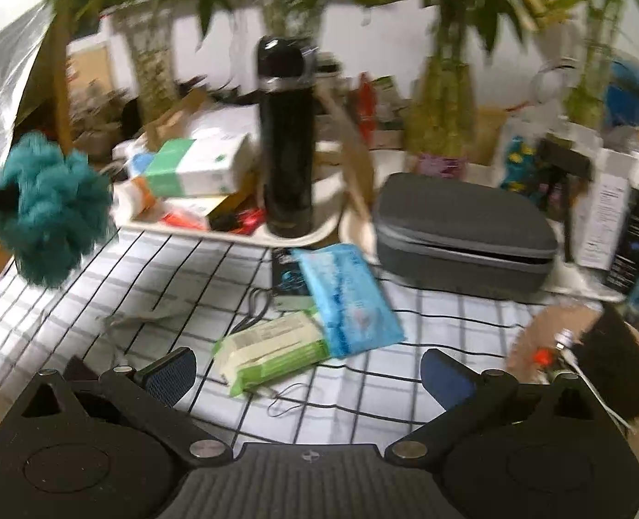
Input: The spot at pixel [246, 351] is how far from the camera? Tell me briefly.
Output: I'd estimate 28.5 centimetres.
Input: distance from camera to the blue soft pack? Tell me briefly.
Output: I'd say 32.7 centimetres.
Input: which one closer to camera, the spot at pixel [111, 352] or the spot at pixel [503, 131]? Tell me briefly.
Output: The spot at pixel [111, 352] is in front.
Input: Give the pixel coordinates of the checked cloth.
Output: [85, 289]
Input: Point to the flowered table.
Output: I don't see the flowered table anywhere in the frame.
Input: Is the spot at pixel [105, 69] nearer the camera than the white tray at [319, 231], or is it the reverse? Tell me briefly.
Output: The closer one is the white tray at [319, 231].
